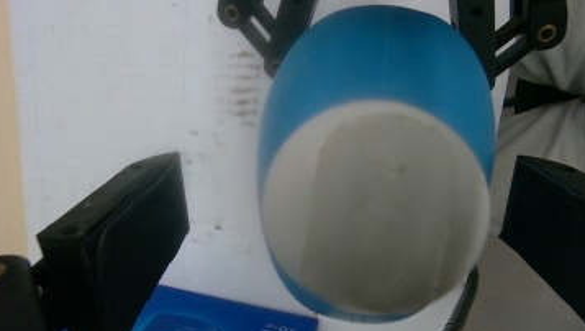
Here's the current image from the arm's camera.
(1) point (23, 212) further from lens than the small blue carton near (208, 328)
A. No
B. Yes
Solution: B
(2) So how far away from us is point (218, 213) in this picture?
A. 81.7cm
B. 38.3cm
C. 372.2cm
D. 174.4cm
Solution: B
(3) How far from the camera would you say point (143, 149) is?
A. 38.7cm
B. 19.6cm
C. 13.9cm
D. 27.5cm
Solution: A
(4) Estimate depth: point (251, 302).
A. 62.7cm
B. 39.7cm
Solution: B
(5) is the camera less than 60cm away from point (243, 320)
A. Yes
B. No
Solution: A
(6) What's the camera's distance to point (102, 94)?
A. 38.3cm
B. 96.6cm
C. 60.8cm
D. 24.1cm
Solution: A
